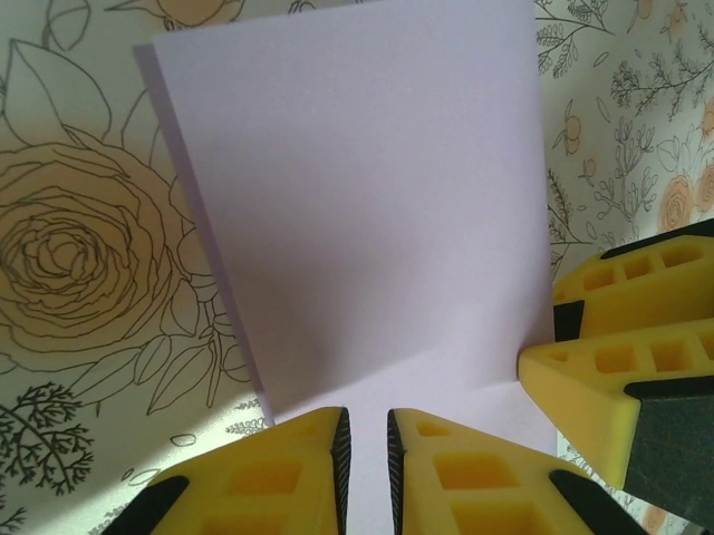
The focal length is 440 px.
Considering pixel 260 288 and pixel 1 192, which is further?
pixel 260 288

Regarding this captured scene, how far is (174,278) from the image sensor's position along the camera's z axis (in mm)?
89

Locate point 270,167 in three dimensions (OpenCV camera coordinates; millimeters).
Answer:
(-19, -22, 93)

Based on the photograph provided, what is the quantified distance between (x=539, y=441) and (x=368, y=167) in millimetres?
123

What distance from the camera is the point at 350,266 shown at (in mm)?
108

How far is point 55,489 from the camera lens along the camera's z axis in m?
0.083

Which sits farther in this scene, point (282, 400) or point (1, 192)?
point (282, 400)

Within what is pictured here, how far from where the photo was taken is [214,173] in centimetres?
8.9

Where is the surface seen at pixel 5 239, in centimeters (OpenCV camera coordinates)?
(-6.0, -0.5, 7.3)

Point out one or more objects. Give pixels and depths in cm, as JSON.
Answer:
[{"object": "paper", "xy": [357, 201], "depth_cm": 10.4}]

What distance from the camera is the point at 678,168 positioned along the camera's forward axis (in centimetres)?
21.7

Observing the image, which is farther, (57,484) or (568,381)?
(568,381)

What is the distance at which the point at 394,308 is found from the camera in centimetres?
11.6

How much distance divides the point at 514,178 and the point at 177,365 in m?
0.104

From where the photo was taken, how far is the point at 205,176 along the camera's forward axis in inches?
3.49

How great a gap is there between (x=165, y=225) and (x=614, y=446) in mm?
119

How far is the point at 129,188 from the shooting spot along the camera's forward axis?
82mm

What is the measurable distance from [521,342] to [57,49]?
0.139 meters
